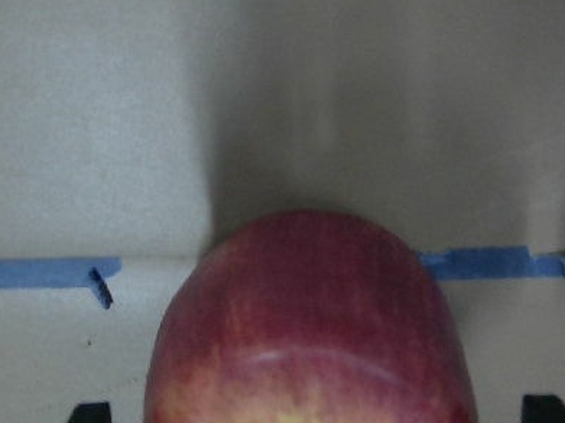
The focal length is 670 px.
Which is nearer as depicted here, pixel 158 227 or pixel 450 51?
pixel 450 51

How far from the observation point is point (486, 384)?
7.85 inches

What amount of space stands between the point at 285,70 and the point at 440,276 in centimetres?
7.0

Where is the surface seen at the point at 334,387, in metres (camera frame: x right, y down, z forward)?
(0.010, 0.033, 0.128)

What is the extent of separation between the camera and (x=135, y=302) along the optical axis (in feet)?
0.63

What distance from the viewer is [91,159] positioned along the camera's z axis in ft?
0.57

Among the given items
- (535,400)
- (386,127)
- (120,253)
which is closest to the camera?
(535,400)

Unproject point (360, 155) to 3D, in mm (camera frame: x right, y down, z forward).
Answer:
(20, -14, 169)

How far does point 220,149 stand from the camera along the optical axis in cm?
17.1

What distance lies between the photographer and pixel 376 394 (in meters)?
0.13

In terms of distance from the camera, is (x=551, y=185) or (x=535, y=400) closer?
(x=535, y=400)

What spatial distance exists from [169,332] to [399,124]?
2.90 inches

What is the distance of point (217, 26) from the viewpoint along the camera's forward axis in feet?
0.51

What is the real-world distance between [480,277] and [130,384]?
10.8 centimetres

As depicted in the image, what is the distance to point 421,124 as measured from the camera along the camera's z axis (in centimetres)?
16.5

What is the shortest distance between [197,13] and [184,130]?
0.03 metres

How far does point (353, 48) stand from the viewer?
15.7 cm

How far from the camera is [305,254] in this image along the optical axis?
15.0cm

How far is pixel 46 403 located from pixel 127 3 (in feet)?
0.42

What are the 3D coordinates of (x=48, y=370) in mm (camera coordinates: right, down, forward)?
(-71, 48, 206)

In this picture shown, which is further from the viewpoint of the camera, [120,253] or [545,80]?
[120,253]

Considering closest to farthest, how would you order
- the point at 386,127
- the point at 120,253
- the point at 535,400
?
the point at 535,400
the point at 386,127
the point at 120,253
